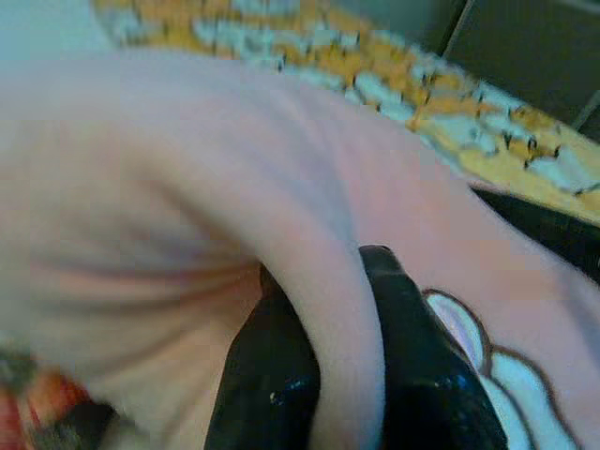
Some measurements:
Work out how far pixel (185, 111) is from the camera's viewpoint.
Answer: Estimated at 0.082 meters.
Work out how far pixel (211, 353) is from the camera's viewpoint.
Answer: Estimated at 0.098 meters.
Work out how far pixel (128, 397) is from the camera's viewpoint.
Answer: Estimated at 0.107 meters.
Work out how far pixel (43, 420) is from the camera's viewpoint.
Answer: Estimated at 0.189 meters.
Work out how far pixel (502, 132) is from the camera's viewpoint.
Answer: Estimated at 0.616 meters.
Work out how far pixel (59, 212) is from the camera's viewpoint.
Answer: Estimated at 0.083 meters.
